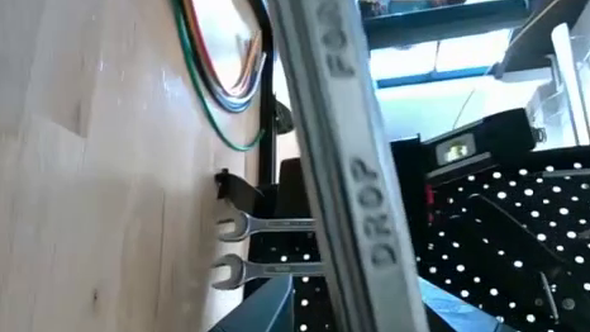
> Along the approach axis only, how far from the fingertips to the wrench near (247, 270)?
about 202 mm
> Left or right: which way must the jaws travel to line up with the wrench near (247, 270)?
left
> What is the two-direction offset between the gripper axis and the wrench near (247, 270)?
60 mm to the left and 101 mm down
